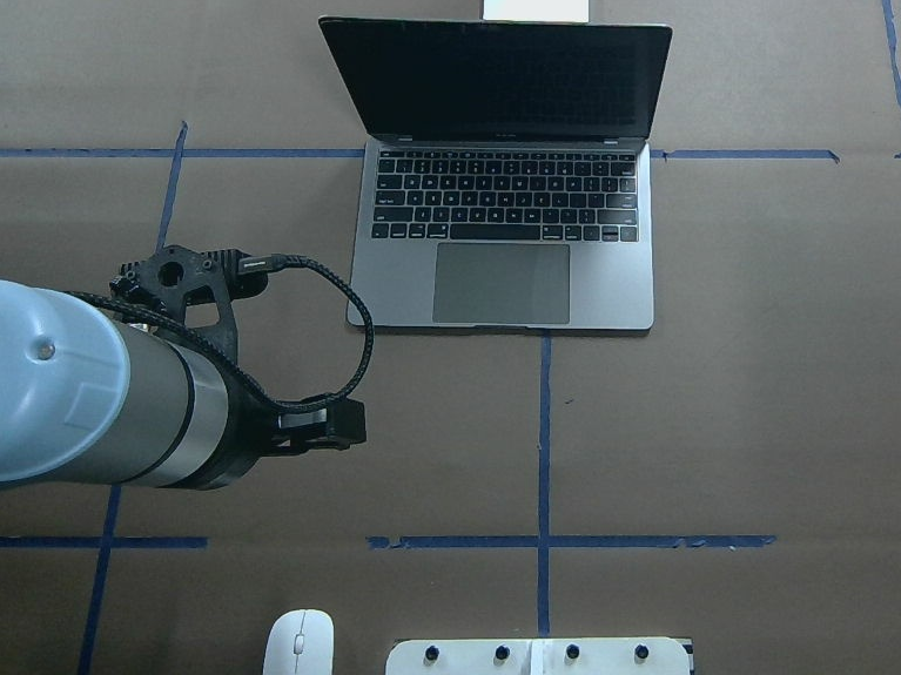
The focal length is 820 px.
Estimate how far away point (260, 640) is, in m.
0.719
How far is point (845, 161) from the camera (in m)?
0.896
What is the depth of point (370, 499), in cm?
76.7
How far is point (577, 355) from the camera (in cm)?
81.9
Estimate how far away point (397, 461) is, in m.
0.782
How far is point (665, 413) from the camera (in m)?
0.798
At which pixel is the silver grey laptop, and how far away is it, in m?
(506, 177), 0.877 m
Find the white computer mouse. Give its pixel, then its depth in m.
(300, 640), 0.705 m
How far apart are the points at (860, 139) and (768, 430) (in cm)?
34.3
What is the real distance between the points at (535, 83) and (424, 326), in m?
0.300
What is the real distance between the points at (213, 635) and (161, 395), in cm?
46.2
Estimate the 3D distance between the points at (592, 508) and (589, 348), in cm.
15.5
